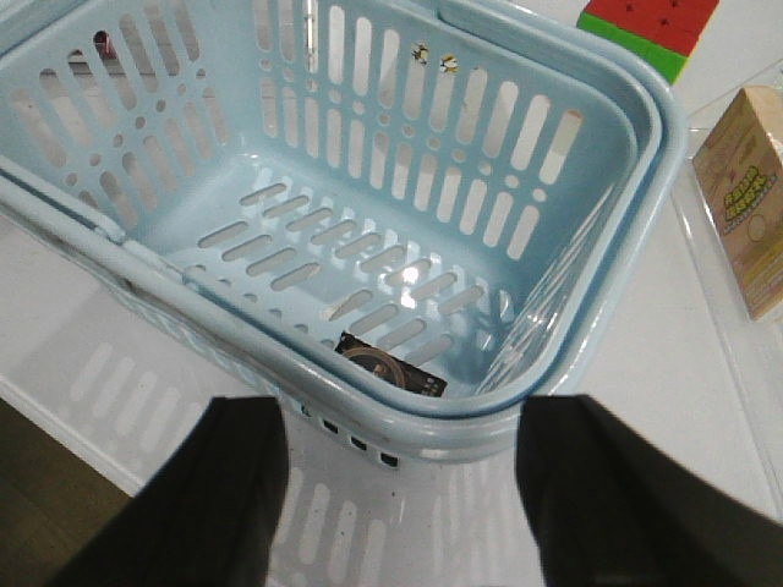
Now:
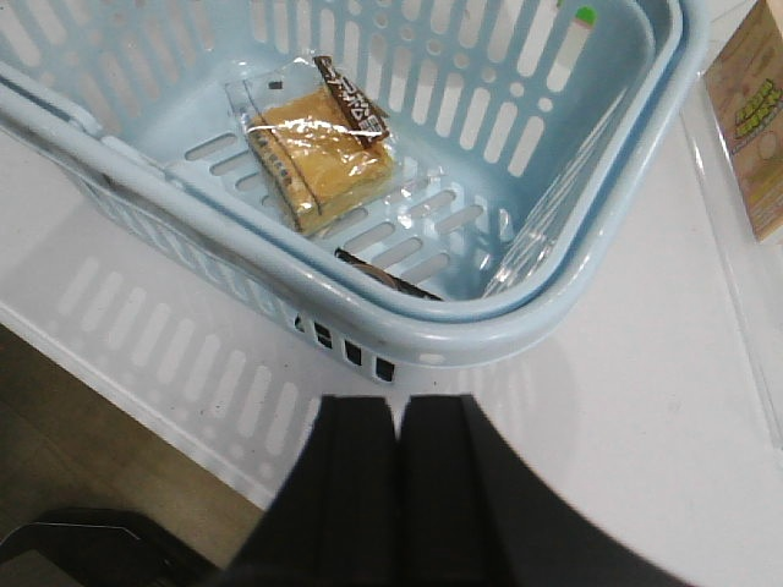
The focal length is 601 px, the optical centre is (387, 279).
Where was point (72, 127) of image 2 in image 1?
[97, 235]
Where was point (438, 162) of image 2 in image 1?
[439, 245]
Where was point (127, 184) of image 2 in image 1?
[147, 287]
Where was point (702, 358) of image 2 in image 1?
[707, 439]
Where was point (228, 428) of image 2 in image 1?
hidden
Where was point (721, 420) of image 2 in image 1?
hidden
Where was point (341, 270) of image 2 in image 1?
[346, 368]
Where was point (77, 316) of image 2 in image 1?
[89, 401]
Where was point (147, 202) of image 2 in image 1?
[165, 304]
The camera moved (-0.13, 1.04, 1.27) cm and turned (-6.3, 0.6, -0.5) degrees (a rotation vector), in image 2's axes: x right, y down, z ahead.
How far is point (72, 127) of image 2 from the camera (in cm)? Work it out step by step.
Same point in image 1: (97, 235)
Lens distortion: small
Without the rotation = (97, 235) rotated by (6.3, -0.6, 0.5) degrees = (86, 165)
Disparity in y = 165 - 127 = 38 px
Pixels from centre = 165 - 279 = -114 px
Depth = (focal length × move down - pixels from centre × move ahead) / disparity = (601 × 1.04 - (-114) × 1.27) / 38 = (625.04 - (-144.78)) / 38 = 769.82 / 38 = 20.3 cm
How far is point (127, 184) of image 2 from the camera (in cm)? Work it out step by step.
Same point in image 1: (147, 287)
Lens distortion: small
Without the rotation = (147, 287) rotated by (6.3, -0.6, 0.5) degrees = (139, 218)
Disparity in y = 218 - 184 = 34 px
Pixels from centre = 218 - 279 = -61 px
Depth = (focal length × move down - pixels from centre × move ahead) / disparity = (601 × 1.04 - (-61) × 1.27) / 34 = (625.04 - (-77.47)) / 34 = 702.51 / 34 = 20.7 cm
